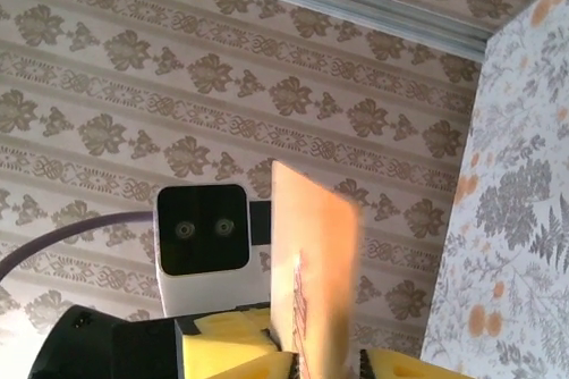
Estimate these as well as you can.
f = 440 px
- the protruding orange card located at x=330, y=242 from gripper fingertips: 29 millimetres.
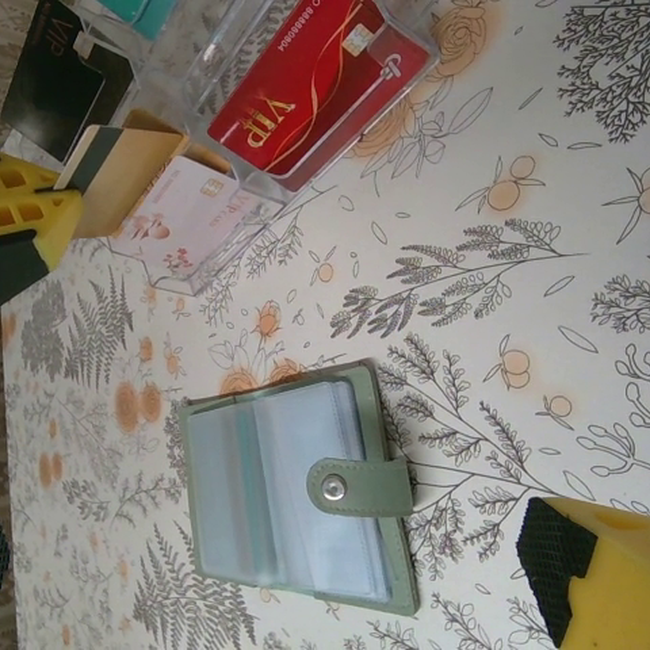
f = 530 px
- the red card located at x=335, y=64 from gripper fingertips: 188 millimetres.
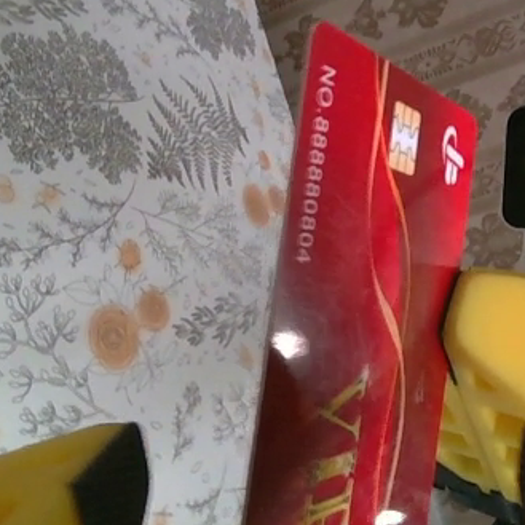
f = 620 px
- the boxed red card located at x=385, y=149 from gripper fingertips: 47 millimetres.
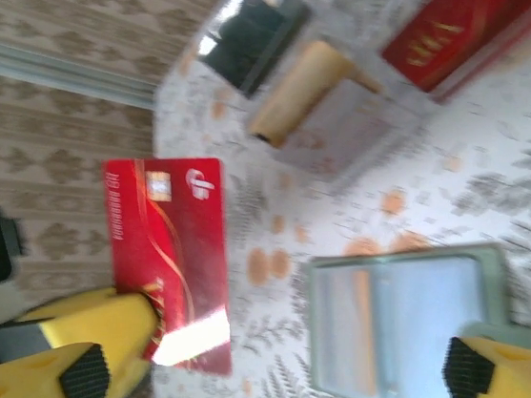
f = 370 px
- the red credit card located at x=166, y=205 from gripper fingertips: 75 millimetres.
